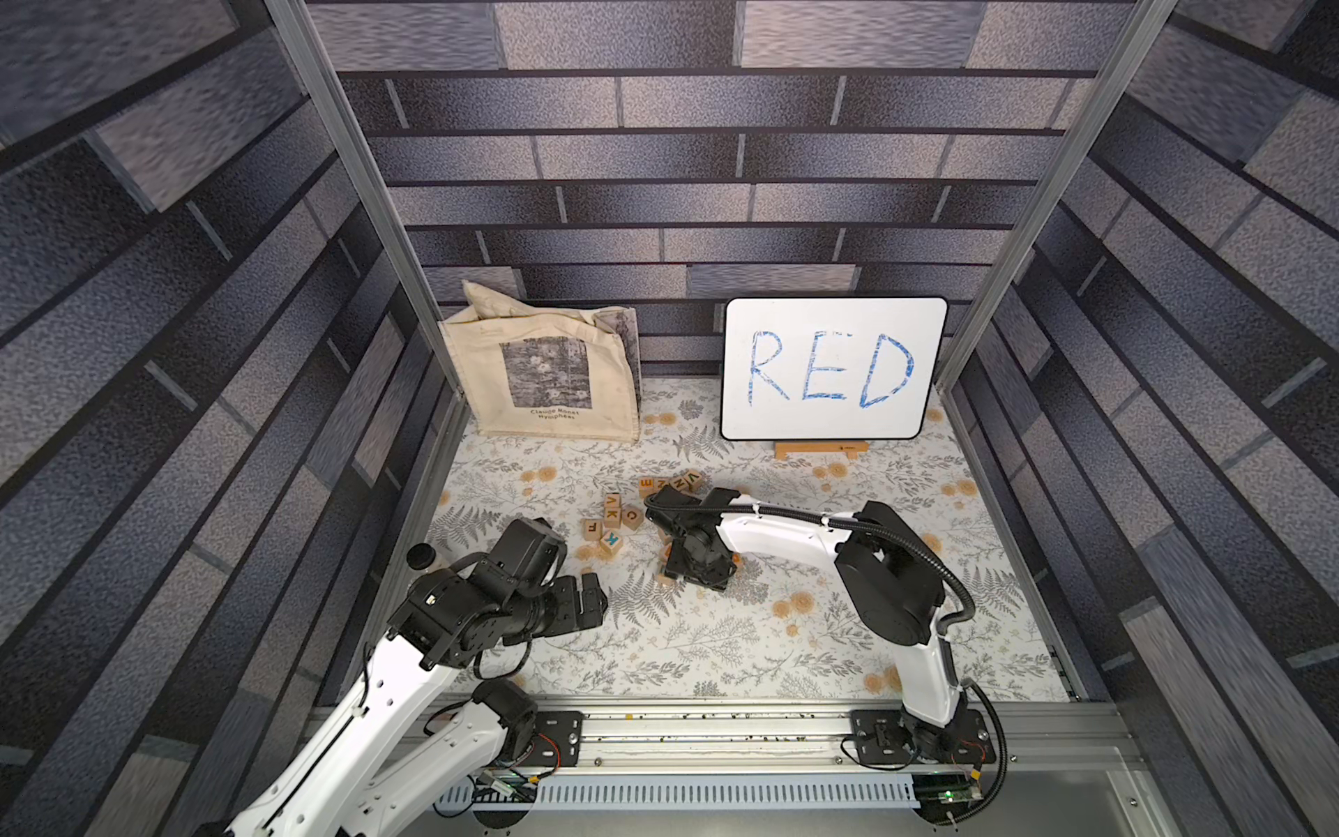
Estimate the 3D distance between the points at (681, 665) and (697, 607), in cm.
10.1
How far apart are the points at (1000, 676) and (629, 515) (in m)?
0.672
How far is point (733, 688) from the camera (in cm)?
80.4
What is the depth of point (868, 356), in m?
0.980
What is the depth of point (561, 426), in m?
1.115
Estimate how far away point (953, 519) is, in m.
0.997
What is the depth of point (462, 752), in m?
0.583
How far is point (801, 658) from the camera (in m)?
0.830
